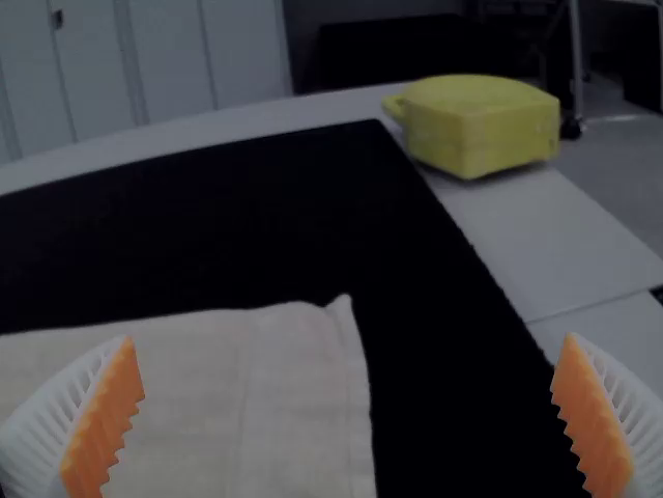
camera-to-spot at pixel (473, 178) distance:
69.3 cm.
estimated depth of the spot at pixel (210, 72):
330.1 cm.
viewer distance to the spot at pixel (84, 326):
47.0 cm.
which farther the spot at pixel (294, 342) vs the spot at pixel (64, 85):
The spot at pixel (64, 85).
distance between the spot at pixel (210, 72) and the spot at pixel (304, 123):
264.4 cm.
